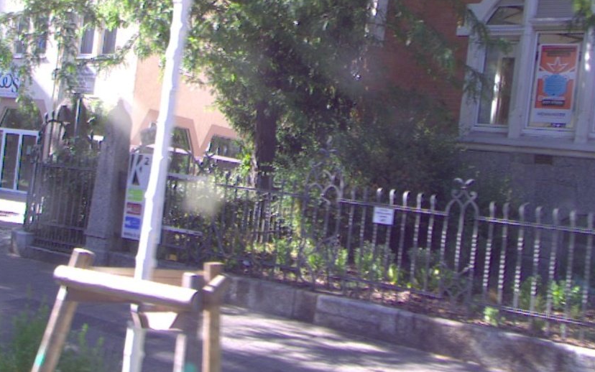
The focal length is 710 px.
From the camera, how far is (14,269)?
8.45m

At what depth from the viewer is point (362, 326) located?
22.7ft

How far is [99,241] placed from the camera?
8.64m

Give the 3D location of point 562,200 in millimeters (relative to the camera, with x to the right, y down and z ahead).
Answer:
(4312, 225, 11639)

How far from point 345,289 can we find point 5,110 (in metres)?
23.0

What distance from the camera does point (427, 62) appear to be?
422 inches

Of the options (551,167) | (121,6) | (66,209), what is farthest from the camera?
(551,167)

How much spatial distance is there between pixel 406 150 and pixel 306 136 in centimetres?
174

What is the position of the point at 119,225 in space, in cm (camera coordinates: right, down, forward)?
(-220, 47, 872)

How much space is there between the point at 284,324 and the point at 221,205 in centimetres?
285

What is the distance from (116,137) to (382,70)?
19.3 ft

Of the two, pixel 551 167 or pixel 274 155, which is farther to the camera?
pixel 274 155

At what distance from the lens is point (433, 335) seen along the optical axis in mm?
6530

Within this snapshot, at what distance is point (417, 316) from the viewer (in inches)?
261

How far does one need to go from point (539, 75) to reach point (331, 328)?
285 inches

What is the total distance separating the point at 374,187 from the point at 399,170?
1.85 feet

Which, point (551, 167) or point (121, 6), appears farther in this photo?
point (551, 167)

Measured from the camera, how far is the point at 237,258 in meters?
9.09

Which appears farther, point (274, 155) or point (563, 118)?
point (274, 155)

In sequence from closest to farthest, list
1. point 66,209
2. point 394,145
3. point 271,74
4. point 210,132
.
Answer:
point 66,209, point 394,145, point 271,74, point 210,132

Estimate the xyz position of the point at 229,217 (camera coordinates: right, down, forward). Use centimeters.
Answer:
(-92, 41, 949)

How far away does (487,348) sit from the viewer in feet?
20.5

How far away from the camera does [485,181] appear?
33.8ft
